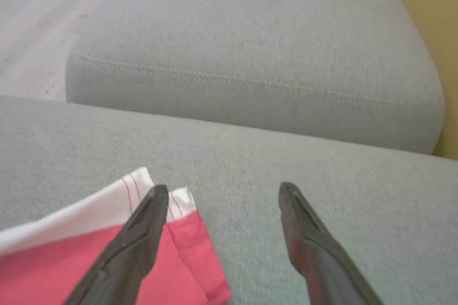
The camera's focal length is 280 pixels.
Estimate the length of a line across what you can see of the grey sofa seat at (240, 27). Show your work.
Physical span: about 49.5 cm
Edge pixels: (100, 7), (428, 54)
Span in the image = sqrt((428 - 100)^2 + (54 - 7)^2) = 331 px
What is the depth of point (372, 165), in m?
0.231
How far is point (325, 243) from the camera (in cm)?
7.7
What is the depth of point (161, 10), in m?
0.402
